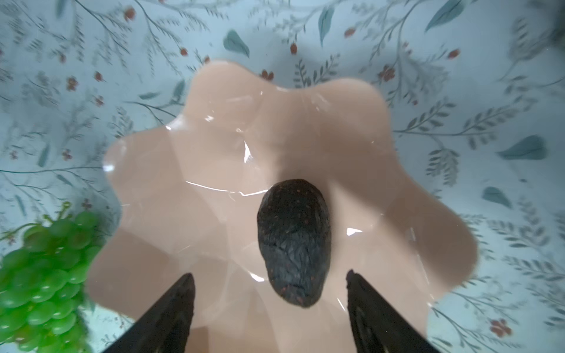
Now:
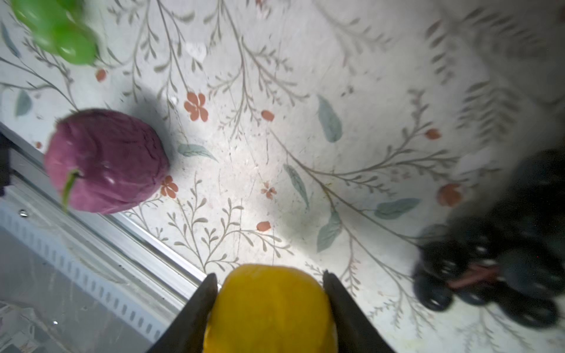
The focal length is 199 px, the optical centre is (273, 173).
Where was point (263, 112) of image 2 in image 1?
out of view
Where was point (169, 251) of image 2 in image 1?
out of view
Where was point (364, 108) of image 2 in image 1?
out of view
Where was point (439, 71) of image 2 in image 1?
out of view
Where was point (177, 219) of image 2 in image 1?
out of view
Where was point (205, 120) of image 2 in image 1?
out of view
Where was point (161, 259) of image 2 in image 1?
out of view
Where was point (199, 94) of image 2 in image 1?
out of view
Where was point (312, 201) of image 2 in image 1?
out of view
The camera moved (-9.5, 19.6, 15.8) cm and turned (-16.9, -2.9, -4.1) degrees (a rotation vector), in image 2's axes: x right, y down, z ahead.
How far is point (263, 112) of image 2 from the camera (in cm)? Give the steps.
Match in image 1: out of view, so can't triangulate
Depth by eye ≈ 11.7 cm
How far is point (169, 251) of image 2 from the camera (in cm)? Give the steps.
Match in image 1: out of view, so can't triangulate
Depth by eye ≈ 16.8 cm
